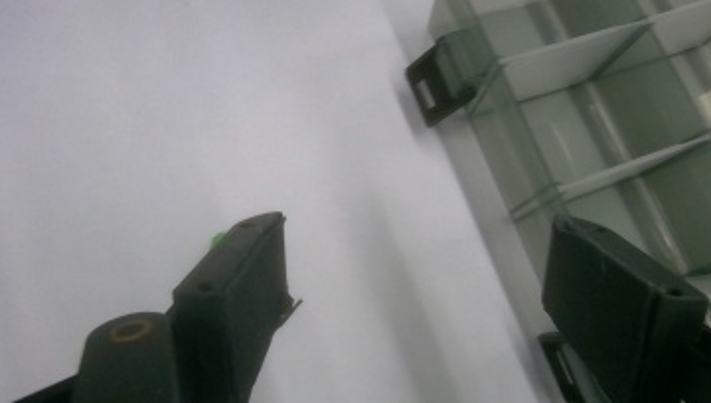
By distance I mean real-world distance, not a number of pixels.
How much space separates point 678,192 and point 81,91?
0.796 ft

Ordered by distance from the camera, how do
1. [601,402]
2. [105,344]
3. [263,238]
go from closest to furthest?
[105,344] → [263,238] → [601,402]

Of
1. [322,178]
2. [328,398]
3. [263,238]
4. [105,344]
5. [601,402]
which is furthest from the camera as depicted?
[322,178]

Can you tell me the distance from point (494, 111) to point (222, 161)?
0.107m

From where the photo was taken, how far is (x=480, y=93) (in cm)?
15.6

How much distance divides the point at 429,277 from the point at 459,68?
0.080 m

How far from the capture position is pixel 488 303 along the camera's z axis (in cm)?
16.4

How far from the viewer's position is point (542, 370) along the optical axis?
159 millimetres

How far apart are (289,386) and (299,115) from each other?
0.348 feet

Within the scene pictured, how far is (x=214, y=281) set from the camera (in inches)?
2.81

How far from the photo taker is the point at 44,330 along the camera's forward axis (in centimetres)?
15.7

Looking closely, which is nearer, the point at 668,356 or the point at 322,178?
the point at 668,356

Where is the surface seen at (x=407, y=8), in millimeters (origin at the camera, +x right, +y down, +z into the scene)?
(24, -88, 197)

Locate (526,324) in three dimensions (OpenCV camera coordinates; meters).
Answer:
(0.066, 0.048, 0.163)

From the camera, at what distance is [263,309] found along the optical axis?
3.42 inches

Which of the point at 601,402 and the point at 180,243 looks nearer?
the point at 601,402

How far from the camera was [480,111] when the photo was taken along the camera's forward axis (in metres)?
0.163

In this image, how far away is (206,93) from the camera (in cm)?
18.2

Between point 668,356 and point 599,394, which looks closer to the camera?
point 668,356

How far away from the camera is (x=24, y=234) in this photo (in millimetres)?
165

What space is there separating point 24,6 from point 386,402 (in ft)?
0.716

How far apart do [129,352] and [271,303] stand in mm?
34

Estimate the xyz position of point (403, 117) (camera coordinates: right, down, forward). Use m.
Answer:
(0.021, -0.036, 0.183)
